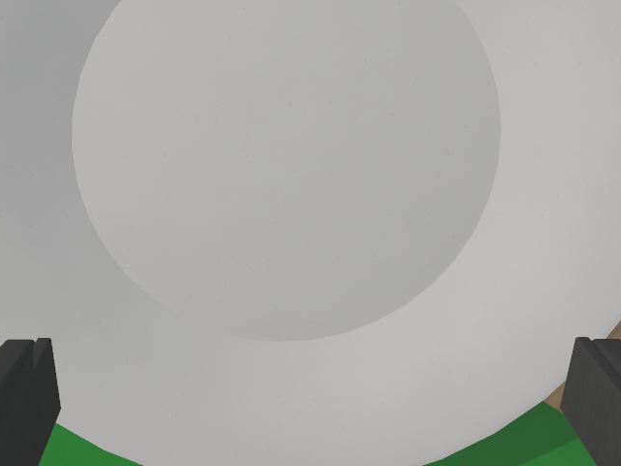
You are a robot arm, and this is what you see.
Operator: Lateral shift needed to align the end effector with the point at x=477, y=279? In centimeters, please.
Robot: 6.4 cm right.
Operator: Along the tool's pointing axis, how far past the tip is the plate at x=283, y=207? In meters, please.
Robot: It's 0.109 m.
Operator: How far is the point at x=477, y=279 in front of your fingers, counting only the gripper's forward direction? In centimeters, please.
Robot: 10.4 cm in the pointing direction.
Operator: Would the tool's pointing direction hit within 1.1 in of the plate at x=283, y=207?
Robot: Yes
